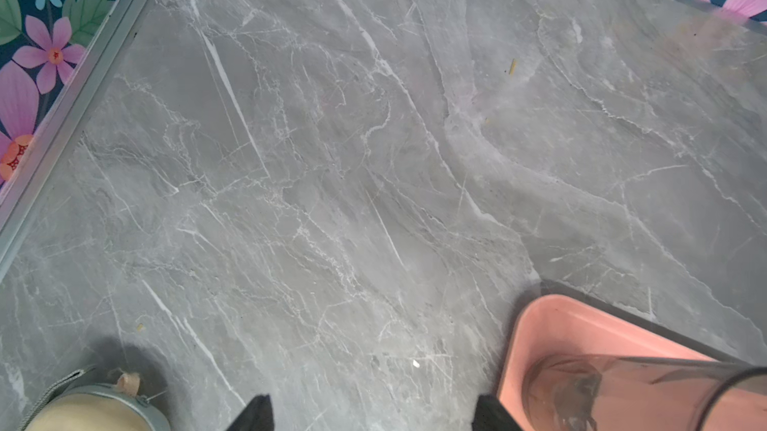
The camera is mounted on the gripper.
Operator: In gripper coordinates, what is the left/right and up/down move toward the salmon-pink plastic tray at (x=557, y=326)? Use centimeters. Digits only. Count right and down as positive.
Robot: (13.7, 10.2)
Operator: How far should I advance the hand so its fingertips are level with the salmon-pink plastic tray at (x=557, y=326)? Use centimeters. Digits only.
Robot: 14.0
